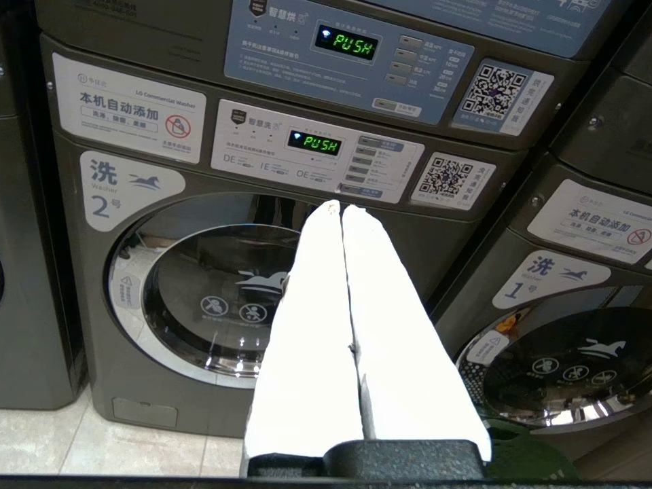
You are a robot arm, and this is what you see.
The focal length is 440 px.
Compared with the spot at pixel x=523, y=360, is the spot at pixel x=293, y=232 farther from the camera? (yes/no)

No.

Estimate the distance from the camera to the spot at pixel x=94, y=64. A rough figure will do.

Approximately 517 mm.

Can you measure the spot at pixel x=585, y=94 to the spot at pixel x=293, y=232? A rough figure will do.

Approximately 452 mm.

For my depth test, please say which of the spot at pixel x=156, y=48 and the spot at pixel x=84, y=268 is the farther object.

The spot at pixel x=84, y=268.

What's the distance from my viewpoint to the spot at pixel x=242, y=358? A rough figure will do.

Approximately 957 mm.

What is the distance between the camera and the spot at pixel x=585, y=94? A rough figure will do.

Approximately 622 mm.

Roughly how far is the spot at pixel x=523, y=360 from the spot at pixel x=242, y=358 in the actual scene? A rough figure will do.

Approximately 595 mm.

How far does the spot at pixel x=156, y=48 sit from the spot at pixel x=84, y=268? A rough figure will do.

Approximately 437 mm.

